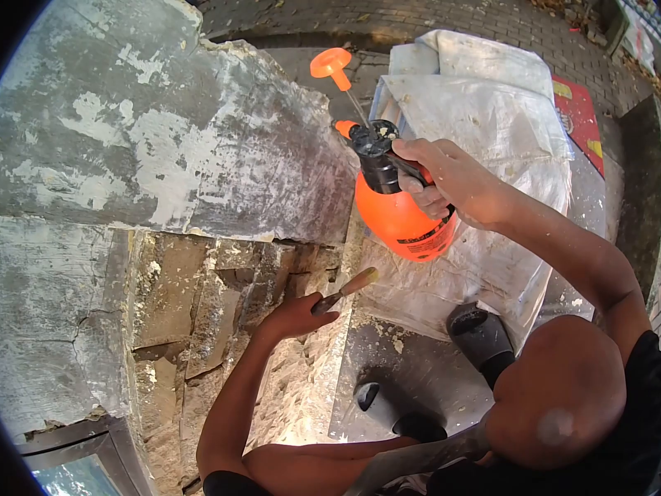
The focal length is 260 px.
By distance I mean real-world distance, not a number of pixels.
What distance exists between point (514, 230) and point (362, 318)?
438 millimetres

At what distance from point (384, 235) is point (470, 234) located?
25.3 cm

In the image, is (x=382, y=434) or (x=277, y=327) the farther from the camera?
(x=382, y=434)

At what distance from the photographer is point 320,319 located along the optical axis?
17.05 inches

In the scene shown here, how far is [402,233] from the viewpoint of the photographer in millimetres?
340

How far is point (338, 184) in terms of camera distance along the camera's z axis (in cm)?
48.7

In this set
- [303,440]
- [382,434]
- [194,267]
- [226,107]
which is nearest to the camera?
[226,107]

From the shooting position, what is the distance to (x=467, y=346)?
17.92 inches

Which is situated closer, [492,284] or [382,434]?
[492,284]

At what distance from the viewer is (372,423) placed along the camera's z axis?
0.550 m

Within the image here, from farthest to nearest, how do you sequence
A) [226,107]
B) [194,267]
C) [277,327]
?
1. [277,327]
2. [194,267]
3. [226,107]

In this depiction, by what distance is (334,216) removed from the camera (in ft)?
1.750

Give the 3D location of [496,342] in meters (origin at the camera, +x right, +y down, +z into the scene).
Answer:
(0.346, 0.202, 0.427)

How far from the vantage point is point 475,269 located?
1.619 feet

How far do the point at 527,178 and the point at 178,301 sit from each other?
0.651m

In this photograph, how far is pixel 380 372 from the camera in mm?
565

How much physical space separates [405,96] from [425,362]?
61.8 centimetres

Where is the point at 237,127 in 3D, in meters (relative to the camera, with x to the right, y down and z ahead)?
(-0.093, -0.117, 0.218)

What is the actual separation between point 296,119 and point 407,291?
0.432 m

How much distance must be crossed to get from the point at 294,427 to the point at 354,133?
1645 millimetres

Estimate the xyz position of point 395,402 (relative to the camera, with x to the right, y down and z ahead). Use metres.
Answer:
(0.158, 0.391, 0.543)

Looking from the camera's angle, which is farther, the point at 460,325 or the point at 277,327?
the point at 460,325

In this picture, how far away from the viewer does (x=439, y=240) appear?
37.0cm
